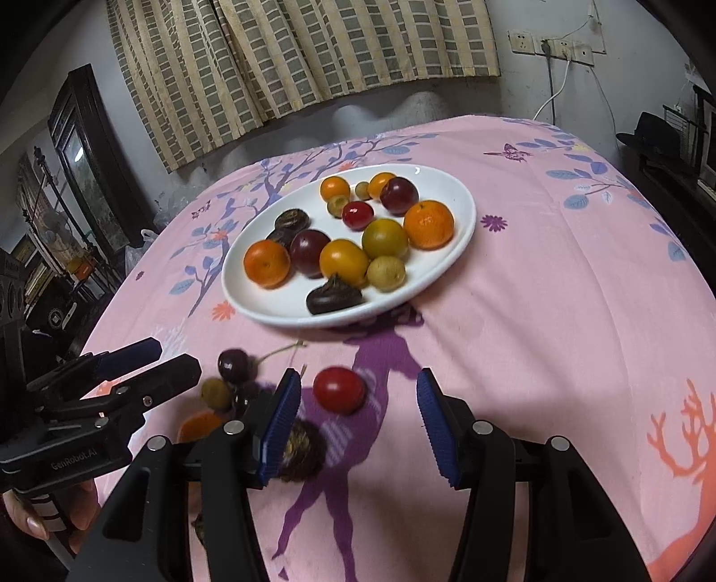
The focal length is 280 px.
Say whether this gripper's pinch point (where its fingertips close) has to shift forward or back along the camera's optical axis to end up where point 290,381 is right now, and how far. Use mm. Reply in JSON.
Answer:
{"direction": "back", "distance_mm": 22}

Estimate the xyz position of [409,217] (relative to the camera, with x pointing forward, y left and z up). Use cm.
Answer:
(22.2, -4.2, 7.4)

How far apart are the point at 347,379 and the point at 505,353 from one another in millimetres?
93

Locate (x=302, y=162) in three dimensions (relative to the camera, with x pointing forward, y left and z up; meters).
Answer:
(0.493, 0.116, 0.287)

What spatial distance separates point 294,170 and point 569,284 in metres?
0.487

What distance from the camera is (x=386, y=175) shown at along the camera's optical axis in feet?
0.939

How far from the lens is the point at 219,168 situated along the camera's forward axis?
3.436 ft

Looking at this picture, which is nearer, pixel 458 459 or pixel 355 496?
pixel 458 459

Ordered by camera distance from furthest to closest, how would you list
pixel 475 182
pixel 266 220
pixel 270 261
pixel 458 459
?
pixel 266 220 > pixel 475 182 > pixel 270 261 > pixel 458 459

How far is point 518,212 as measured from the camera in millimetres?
235

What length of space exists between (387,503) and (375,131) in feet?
3.447

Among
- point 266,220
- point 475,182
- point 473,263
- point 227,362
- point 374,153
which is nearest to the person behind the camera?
point 227,362

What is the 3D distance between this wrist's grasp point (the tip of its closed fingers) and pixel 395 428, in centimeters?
4.4

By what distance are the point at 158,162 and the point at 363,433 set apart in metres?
1.623

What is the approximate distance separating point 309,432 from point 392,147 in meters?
0.450

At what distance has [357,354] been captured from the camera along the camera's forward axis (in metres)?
0.190

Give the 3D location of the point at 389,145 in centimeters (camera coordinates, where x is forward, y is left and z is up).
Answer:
(43.2, -5.2, 28.5)

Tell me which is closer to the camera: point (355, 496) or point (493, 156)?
point (355, 496)

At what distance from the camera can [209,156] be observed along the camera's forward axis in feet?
3.282

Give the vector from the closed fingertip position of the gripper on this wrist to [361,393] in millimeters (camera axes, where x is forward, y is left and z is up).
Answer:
(27, 0, -15)

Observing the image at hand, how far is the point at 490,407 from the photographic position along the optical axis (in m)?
0.132

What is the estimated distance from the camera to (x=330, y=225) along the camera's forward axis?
30.6 centimetres

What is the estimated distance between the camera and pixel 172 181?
1118mm

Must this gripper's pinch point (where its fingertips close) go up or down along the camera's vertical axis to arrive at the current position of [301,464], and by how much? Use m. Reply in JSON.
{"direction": "down", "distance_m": 0.052}

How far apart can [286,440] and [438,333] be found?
0.390ft

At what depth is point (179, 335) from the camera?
261mm

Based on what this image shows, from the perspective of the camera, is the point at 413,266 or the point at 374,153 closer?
the point at 413,266
